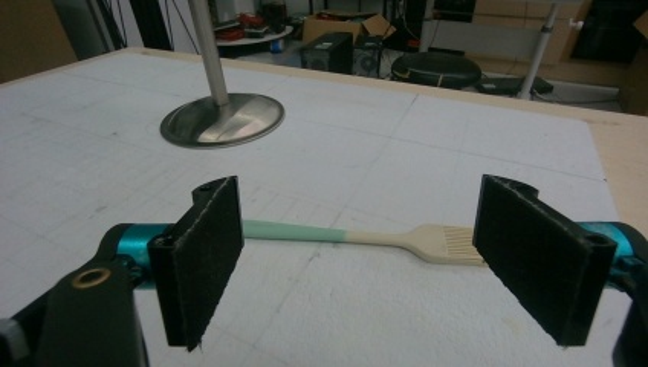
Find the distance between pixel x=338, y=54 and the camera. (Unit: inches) 74.1
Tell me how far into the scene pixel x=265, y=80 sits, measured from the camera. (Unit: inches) 20.2
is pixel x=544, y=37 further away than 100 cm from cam Yes.
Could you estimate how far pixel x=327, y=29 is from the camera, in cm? 273.2
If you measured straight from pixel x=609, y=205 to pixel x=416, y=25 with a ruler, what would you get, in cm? 267.9
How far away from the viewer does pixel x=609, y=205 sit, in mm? 264
